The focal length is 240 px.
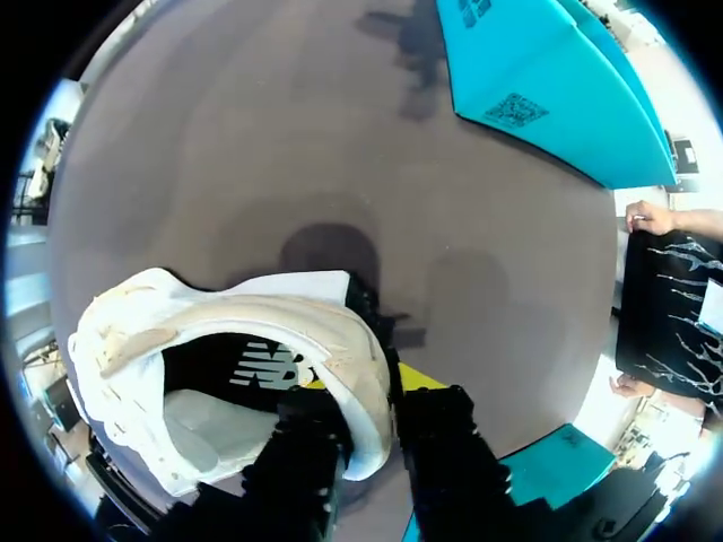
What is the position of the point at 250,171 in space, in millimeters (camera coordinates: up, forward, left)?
(78, 144, 93)

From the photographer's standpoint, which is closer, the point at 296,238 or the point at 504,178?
the point at 296,238

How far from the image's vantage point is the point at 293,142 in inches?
5.78

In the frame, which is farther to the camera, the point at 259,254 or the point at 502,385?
the point at 502,385

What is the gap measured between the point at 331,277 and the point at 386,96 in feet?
0.501

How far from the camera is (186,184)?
0.133 m

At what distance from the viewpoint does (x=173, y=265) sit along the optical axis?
0.455 ft

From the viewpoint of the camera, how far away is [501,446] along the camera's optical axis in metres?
0.229

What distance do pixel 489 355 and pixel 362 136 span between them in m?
0.218

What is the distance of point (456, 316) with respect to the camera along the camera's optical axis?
0.611 ft

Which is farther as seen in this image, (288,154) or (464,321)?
(464,321)

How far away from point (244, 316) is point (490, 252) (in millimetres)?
184

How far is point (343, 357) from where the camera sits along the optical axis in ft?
0.258

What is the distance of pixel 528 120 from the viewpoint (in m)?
0.138

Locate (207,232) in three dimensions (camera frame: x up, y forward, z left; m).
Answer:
(0.034, 0.142, 0.127)

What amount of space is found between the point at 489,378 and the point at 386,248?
16.4 centimetres

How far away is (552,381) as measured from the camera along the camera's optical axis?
230 millimetres

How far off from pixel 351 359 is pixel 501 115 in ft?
0.690

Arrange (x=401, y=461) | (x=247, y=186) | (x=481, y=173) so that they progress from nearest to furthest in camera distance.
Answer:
(x=247, y=186), (x=481, y=173), (x=401, y=461)

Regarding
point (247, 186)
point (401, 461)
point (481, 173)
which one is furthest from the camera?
point (401, 461)

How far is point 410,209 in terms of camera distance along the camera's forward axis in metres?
0.169

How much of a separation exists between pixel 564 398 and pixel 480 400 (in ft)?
0.636

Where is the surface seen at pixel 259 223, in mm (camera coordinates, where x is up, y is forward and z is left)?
(39, 150, 83)
